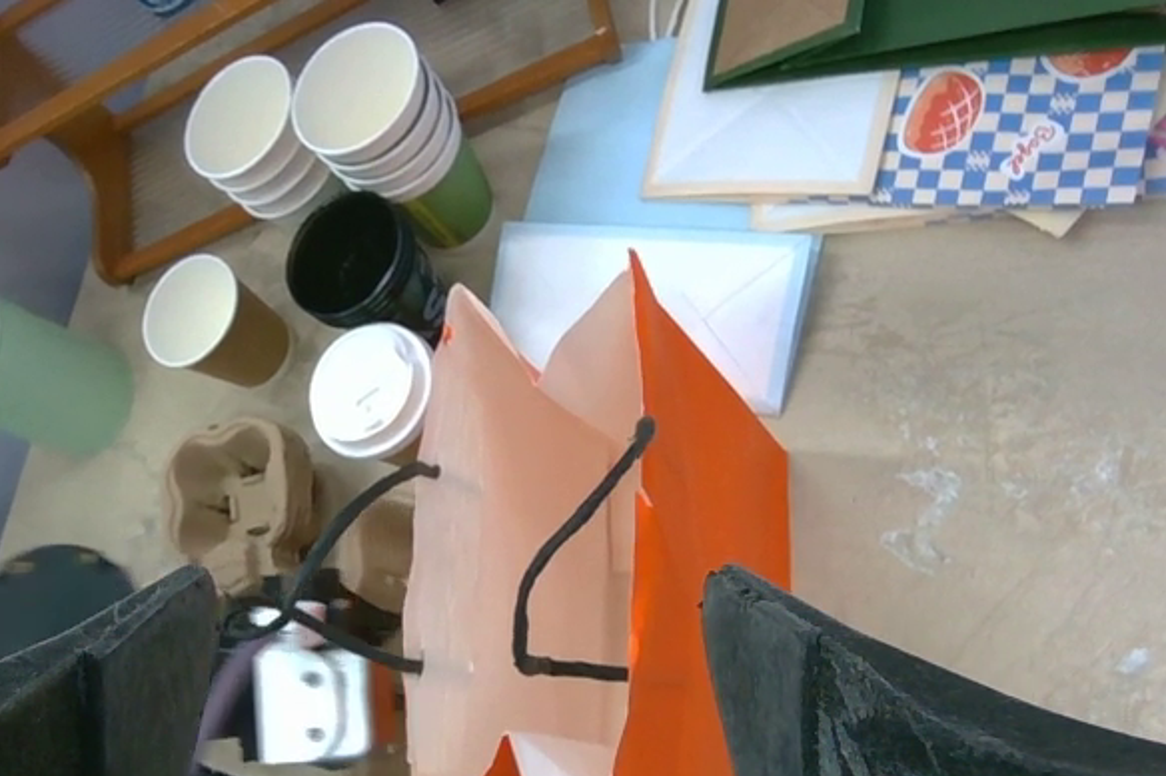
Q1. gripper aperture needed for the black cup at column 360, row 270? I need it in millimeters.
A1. about 100mm

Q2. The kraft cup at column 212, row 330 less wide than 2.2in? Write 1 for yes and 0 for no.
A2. 0

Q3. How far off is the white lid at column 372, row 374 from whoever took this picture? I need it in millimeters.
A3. about 540mm

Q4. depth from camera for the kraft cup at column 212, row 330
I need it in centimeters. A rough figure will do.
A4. about 62cm

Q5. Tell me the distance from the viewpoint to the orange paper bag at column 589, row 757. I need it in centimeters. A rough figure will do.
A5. about 27cm

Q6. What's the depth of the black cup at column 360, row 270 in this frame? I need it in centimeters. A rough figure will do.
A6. about 60cm

